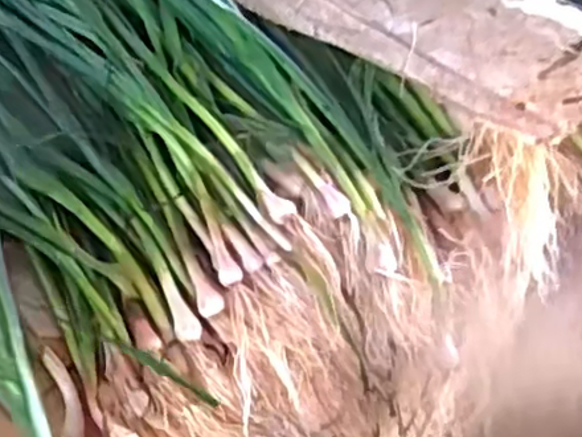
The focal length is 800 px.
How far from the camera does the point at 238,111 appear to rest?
50.9 cm

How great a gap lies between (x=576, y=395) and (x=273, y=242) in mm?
636

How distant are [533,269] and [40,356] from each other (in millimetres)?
305

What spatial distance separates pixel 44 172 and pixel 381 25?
0.765 feet

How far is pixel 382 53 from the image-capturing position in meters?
0.53

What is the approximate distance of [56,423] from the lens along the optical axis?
17.51 inches

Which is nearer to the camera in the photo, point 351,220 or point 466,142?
point 351,220

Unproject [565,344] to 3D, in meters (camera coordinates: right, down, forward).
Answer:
(0.305, 0.147, 0.980)

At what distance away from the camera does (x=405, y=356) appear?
0.50 m

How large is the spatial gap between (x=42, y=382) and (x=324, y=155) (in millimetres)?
216

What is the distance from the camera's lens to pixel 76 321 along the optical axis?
1.551 ft

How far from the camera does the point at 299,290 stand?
1.564 ft

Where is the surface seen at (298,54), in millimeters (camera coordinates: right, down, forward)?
(2, -103, 527)

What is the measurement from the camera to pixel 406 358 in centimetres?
50.4

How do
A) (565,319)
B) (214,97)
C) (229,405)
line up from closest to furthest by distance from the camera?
(229,405) < (214,97) < (565,319)

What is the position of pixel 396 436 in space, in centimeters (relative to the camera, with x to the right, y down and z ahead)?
(6.8, 14.6, 54.6)

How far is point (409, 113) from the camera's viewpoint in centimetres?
57.5

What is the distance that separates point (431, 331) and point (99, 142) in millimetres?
236

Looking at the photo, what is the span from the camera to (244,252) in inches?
18.85

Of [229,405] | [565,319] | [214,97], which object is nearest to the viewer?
[229,405]

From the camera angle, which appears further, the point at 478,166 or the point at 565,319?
the point at 565,319

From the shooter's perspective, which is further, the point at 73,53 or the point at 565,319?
the point at 565,319

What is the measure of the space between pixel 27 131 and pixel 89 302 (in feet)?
0.40
